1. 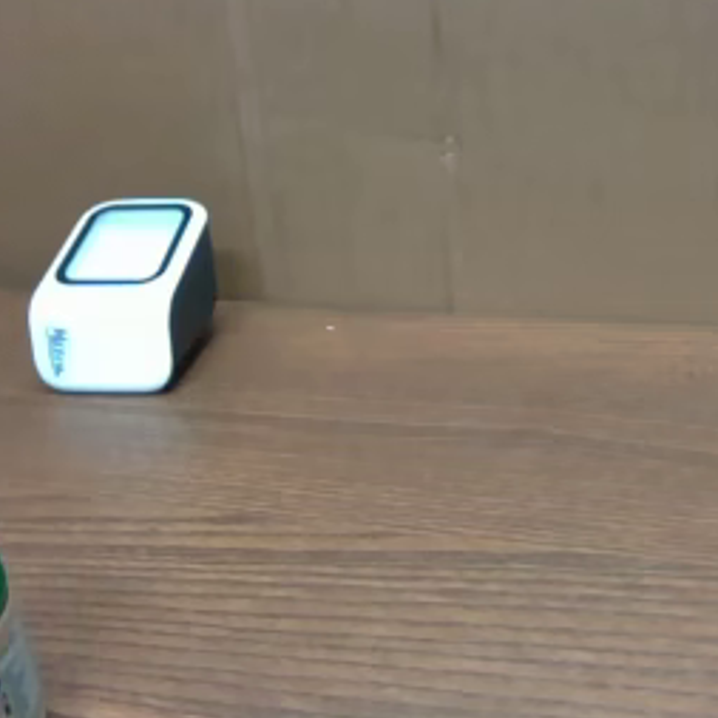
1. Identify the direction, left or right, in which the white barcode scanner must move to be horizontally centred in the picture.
Right.
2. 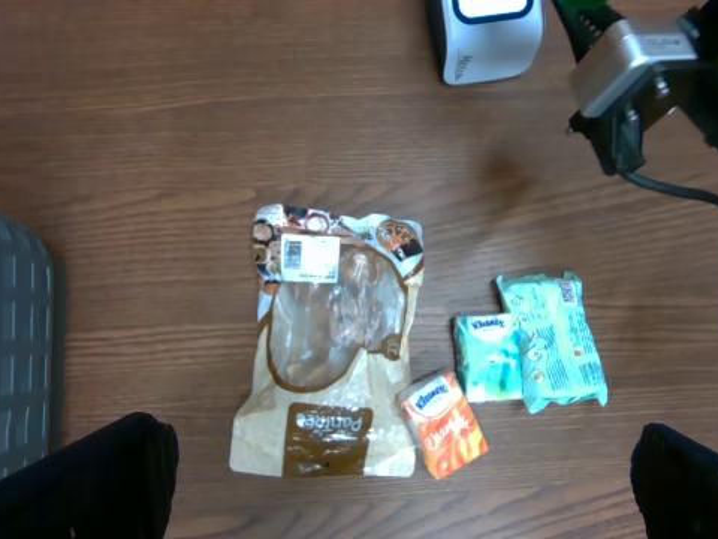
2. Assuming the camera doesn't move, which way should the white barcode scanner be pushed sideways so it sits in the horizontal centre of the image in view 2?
Left.
